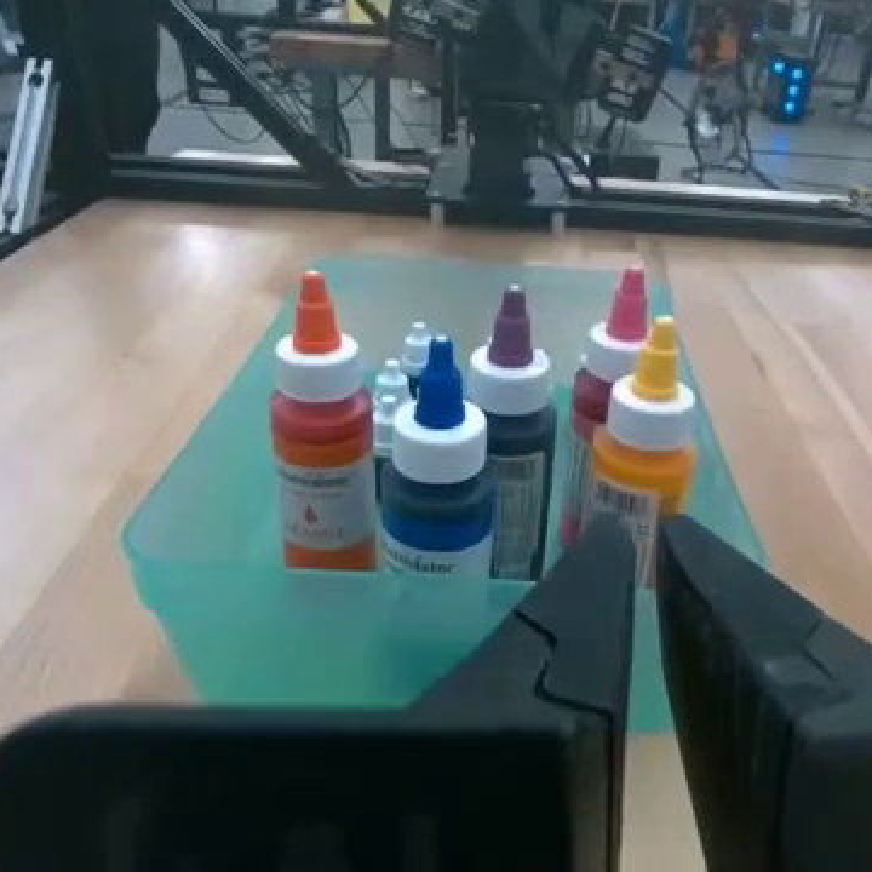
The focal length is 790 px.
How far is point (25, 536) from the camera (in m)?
0.31
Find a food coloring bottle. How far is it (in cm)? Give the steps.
Pixel: (437, 509)
Opposite edges: (391, 454), (485, 458)
Apparent size = √((485 - 391)² + (458 - 454)²) = 94 px
True size ≈ 2.7 cm
Distance from the camera = focal length · true size / apparent size = 790 · 2.7 / 94 = 22.7 cm
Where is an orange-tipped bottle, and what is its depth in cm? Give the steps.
Pixel: (323, 415)
Opposite edges: (272, 423), (371, 418)
Apparent size = √((371 - 272)² + (423 - 418)²) = 99 px
True size ≈ 3.0 cm
Distance from the camera = focal length · true size / apparent size = 790 · 3.0 / 99 = 23.9 cm
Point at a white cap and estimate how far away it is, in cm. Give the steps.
Pixel: (437, 456)
Opposite edges: (394, 440), (486, 445)
Apparent size = √((486 - 394)² + (445 - 440)²) = 92 px
True size ≈ 2.6 cm
Distance from the camera = focal length · true size / apparent size = 790 · 2.6 / 92 = 22.3 cm
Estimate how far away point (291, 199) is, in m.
0.70
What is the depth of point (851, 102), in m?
4.62
